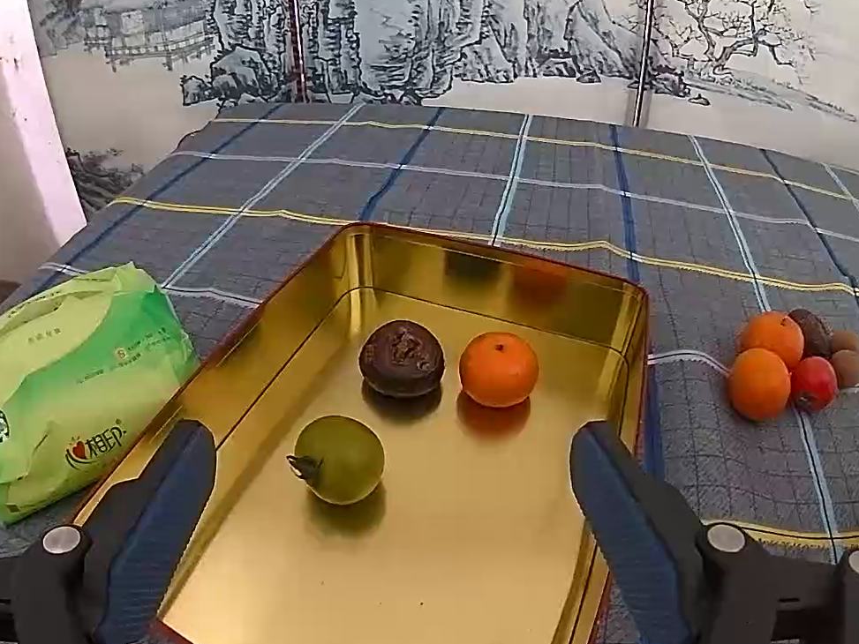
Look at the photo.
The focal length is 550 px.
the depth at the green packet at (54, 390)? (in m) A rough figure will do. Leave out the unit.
0.20
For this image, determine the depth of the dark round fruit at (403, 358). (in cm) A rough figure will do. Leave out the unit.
26
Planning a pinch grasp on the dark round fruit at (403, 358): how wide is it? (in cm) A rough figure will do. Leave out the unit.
4
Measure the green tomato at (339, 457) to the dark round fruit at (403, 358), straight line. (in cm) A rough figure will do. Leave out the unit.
7
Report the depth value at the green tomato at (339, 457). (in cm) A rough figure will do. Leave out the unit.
21
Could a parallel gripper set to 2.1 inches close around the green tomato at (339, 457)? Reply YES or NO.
YES
